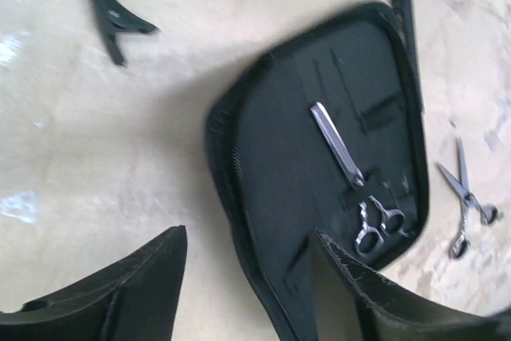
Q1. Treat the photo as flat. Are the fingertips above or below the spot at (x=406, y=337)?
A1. above

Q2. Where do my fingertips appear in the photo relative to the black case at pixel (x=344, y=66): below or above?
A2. below

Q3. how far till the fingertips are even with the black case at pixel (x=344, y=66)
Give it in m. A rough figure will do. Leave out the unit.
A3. 0.14

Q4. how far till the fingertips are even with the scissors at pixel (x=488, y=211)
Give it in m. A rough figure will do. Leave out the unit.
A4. 0.16

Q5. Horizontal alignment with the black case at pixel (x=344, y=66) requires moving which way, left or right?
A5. right

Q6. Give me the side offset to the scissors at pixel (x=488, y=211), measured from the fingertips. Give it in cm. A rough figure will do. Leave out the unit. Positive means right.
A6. +27

